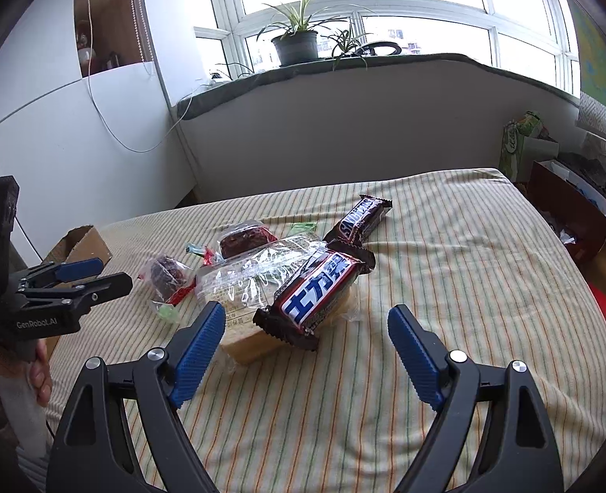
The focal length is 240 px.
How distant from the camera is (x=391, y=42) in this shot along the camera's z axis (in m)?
0.76

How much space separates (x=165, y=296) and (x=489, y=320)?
0.28 m

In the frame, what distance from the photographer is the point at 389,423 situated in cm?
10.5

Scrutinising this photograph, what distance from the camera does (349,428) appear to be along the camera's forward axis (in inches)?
4.26

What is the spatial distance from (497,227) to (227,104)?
0.74 meters

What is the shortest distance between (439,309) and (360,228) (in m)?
0.10

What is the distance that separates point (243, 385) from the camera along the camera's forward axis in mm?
142

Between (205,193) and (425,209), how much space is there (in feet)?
2.69

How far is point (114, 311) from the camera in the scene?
219 millimetres

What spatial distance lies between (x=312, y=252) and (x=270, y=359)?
0.09 m

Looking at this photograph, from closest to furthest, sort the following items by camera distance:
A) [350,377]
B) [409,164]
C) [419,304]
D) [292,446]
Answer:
[292,446], [350,377], [419,304], [409,164]

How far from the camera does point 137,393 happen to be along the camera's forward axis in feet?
0.16

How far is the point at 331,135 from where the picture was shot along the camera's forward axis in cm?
64.3

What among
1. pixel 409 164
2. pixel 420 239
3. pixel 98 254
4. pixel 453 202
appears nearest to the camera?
pixel 420 239

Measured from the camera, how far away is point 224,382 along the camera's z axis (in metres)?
0.14

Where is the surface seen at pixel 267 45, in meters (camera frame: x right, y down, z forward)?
(-0.213, -1.185, 1.048)

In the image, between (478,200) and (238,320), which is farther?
(478,200)

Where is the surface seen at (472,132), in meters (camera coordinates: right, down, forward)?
(0.522, -0.348, 0.547)

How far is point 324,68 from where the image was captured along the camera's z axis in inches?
20.47

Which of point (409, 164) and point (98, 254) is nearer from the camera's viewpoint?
point (98, 254)

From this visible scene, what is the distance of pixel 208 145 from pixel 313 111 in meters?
0.37

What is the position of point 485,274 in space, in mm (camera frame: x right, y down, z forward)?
(157, 25, 163)

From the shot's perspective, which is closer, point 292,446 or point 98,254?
point 292,446
